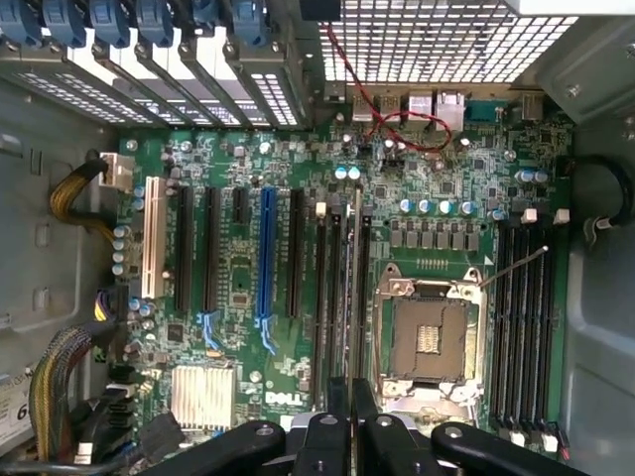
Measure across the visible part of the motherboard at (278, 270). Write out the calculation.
Actual span ≈ 31.8 cm
Edge pixels: (113, 267), (566, 277)
Apparent span = sqrt((566 - 113)^2 + (277 - 267)^2) = 453 px
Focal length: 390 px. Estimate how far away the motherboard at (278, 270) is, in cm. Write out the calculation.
Depth = focal length * actual span / apparent span = 390 * 31.8 / 453 = 27.4 cm
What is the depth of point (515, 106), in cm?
25.6
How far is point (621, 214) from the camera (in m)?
0.217
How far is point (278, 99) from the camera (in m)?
0.219
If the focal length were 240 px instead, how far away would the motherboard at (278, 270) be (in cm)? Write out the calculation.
Depth = focal length * actual span / apparent span = 240 * 31.8 / 453 = 16.8 cm
